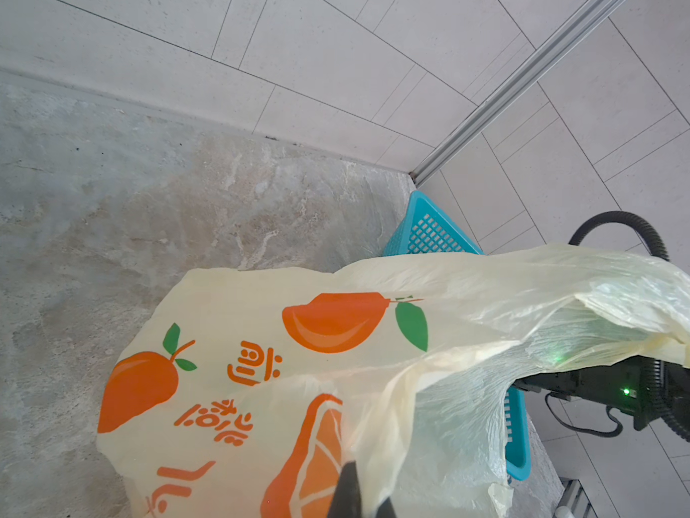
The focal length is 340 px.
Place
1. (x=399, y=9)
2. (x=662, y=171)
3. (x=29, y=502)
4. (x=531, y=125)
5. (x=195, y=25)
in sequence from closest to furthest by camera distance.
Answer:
(x=29, y=502), (x=195, y=25), (x=399, y=9), (x=662, y=171), (x=531, y=125)

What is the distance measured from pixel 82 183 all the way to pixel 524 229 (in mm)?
750

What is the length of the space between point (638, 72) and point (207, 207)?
0.748 metres

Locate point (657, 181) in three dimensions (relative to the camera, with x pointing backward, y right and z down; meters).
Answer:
(-0.573, 0.545, -0.125)

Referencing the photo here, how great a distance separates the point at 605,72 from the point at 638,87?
62 mm

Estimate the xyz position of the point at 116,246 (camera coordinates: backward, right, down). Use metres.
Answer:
(-0.336, -0.221, -0.010)

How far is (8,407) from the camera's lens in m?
0.237

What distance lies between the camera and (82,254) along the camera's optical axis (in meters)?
0.315

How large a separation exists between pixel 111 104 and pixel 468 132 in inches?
26.46

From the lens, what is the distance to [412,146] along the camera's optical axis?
2.531ft

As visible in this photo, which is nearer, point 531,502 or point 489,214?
point 531,502

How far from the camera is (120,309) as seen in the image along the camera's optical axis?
0.310 meters

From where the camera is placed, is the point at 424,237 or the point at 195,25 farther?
the point at 424,237

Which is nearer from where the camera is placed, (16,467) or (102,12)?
(16,467)

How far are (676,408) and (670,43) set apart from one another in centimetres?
60.7

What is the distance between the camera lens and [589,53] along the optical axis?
64.1cm

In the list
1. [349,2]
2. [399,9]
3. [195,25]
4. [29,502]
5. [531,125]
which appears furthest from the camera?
[531,125]

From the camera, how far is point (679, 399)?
0.259 metres

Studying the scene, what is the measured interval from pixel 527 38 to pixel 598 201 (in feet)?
1.035

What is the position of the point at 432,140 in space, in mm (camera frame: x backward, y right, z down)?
(-785, 204, -251)

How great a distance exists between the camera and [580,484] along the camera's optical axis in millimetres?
633

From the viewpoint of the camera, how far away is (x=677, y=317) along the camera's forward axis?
154 millimetres

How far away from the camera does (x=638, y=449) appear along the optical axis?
579 millimetres
